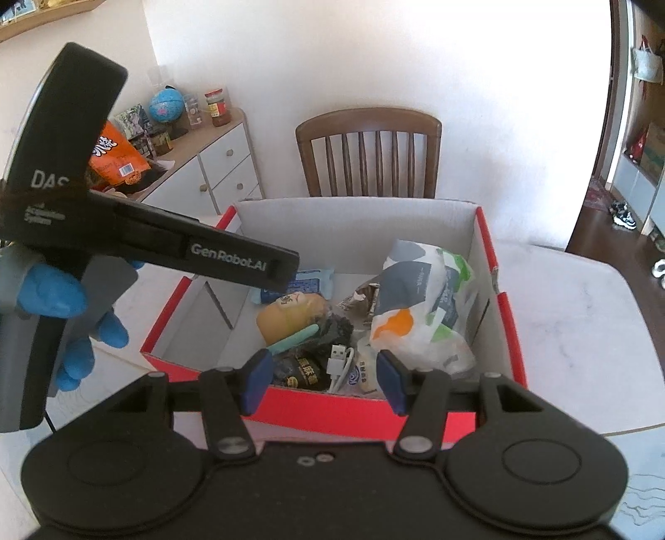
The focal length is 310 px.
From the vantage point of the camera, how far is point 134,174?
59.9 cm

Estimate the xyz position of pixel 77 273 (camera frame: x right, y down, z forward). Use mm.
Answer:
(-107, -5, 102)

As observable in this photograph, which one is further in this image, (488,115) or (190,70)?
(190,70)

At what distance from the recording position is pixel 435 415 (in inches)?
2.64

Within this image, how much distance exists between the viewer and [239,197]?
3.418 feet

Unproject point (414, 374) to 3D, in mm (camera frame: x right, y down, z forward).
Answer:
(29, 30, 96)

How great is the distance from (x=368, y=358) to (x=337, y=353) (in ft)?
0.10

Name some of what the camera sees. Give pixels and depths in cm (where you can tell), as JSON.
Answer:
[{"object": "dark packet", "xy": [306, 369], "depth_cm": 26.8}, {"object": "blue packet", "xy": [310, 282], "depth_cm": 36.3}, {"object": "red-and-white cardboard box", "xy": [332, 405], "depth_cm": 18.0}, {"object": "white USB cable", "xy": [339, 359]}]

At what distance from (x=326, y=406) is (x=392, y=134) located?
0.90 metres

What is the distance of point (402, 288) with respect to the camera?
0.24 m

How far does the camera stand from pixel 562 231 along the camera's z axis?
0.94m

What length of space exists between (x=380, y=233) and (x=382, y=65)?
740mm

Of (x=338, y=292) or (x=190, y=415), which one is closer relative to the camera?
(x=190, y=415)

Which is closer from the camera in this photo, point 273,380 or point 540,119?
point 273,380

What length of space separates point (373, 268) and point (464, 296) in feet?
0.46

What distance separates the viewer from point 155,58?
83.2 cm

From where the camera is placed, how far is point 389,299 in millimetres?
245

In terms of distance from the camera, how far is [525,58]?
1.897 ft
